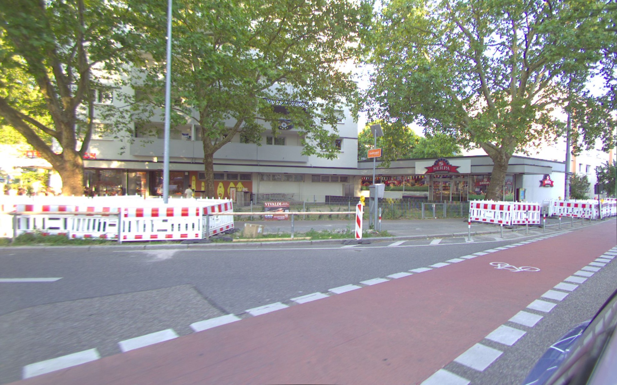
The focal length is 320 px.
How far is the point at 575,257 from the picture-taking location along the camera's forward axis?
7552 mm

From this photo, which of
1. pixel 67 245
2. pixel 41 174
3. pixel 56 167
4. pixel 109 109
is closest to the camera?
pixel 67 245

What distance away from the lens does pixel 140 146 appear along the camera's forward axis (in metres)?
26.1

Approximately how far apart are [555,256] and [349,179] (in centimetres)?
2469

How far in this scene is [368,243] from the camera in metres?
9.54

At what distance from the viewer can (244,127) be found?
28842 mm

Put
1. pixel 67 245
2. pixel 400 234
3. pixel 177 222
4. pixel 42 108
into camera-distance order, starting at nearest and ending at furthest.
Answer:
1. pixel 67 245
2. pixel 400 234
3. pixel 177 222
4. pixel 42 108

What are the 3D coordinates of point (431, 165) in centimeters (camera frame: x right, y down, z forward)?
(1034, -181, 2592)

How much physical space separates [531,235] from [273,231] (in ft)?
31.1

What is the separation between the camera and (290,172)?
3037 centimetres

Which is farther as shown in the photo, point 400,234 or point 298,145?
point 298,145

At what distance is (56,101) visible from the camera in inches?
608

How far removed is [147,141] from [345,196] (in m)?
16.9

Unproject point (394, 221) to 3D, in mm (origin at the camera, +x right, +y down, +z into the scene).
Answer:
(4315, 1493, 15222)

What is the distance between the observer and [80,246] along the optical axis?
8046 millimetres

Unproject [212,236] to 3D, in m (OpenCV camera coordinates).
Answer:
(-2.70, 1.34, 9.38)

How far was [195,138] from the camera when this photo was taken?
93.6 ft

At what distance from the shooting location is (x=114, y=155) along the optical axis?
2586cm

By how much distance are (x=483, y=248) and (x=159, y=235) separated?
8.95m

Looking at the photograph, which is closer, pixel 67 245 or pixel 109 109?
pixel 67 245

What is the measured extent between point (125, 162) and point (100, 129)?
4166 mm

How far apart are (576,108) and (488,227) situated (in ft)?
53.4

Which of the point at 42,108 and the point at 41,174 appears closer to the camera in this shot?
the point at 42,108
